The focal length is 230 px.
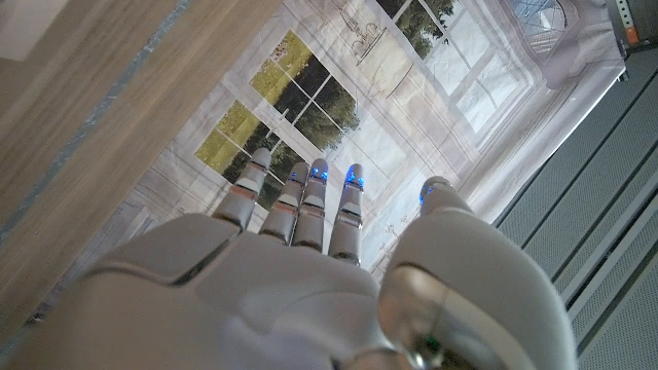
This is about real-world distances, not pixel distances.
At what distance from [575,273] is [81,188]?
1.767m

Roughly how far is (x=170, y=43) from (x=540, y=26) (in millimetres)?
902

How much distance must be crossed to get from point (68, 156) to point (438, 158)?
0.725 metres

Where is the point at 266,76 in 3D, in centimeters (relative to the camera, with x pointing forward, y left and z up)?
(51.8, 15.0, 24.4)

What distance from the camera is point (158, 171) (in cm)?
50.5

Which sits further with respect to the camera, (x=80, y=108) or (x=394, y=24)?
(x=394, y=24)

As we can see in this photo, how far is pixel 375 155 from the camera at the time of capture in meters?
0.613

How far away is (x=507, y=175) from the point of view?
72.8 centimetres

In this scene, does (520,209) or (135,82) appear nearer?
(135,82)

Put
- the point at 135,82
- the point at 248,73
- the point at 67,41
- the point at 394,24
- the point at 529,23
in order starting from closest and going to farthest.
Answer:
1. the point at 67,41
2. the point at 135,82
3. the point at 248,73
4. the point at 394,24
5. the point at 529,23

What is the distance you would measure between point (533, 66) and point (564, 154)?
1.166m

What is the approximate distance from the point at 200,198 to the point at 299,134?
0.893ft

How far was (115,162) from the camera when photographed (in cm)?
36.0

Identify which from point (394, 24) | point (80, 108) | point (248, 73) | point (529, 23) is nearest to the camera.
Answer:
point (80, 108)

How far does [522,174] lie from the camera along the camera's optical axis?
2.433 feet

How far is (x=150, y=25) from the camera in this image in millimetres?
234

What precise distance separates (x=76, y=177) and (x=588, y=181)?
6.623 feet

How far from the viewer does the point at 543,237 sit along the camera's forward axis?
1.268m

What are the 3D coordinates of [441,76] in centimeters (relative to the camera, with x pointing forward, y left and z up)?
(60.8, -28.9, 28.7)

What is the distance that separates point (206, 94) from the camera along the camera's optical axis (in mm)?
481

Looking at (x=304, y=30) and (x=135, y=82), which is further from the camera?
(x=304, y=30)

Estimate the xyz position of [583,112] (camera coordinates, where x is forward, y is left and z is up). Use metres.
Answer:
(0.736, -0.806, 0.240)

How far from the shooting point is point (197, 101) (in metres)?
0.468
